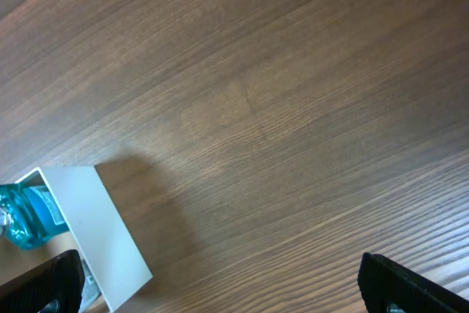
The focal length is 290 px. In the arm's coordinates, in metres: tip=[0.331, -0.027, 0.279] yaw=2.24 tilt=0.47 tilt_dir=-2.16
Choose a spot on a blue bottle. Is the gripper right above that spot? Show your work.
Blue bottle: at (20, 214)
Where the gripper would land: (263, 189)
Offset right in the image: about -0.251 m
Offset up in the image: about -0.021 m
Image right, in the arm's axes = (cos(yaw), sin(yaw)) = (cos(2.24), sin(2.24)) = (-0.620, 0.784)
Image up, in the arm's axes = (-sin(yaw), cos(yaw)) = (-0.784, -0.620)
Move = offset right * image right + offset up * image up = -0.251 * (-0.620, 0.784) + (-0.021) * (-0.784, -0.620) = (0.172, -0.184) m
New position = tip + move = (0.331, -0.027) + (0.172, -0.184) = (0.503, -0.211) m
Length of the move = sqrt(0.172^2 + (-0.184)^2) = 0.252 m
Lined up (within 0.02 m)? 0.252 >= 0.02, so no
